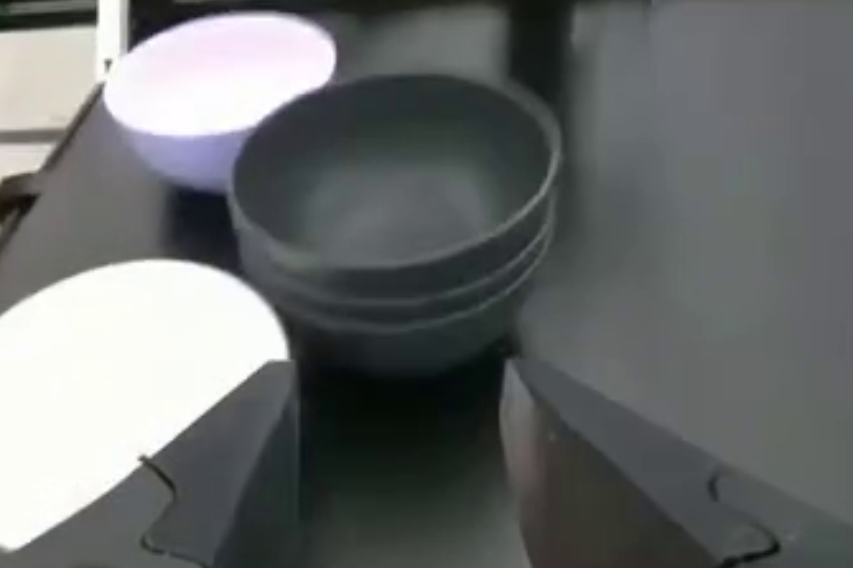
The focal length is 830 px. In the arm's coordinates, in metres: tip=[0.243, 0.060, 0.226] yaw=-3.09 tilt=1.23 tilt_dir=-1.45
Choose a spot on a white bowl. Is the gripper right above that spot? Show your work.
White bowl: at (120, 352)
Going straight down, the gripper lands: below the picture
Offset right in the picture ≈ -0.134 m
Offset up in the picture ≈ 0.189 m
Picture right, in the arm's axes = (cos(yaw), sin(yaw)) = (cos(-3.09), sin(-3.09)) = (-0.999, -0.052)
Picture up, in the arm's axes = (-sin(yaw), cos(yaw)) = (0.052, -0.999)
Move = offset right × picture right + offset up × picture up = -0.134 × (-0.999, -0.052) + 0.189 × (0.052, -0.999) = (0.144, -0.182) m
Target = tip + move = (0.243, 0.060) + (0.144, -0.182) = (0.387, -0.122) m
Distance to move = √(0.144² + (-0.182)²) = 0.232 m
Lined up (within 0.02 m)? 0.232 ≥ 0.02, so no
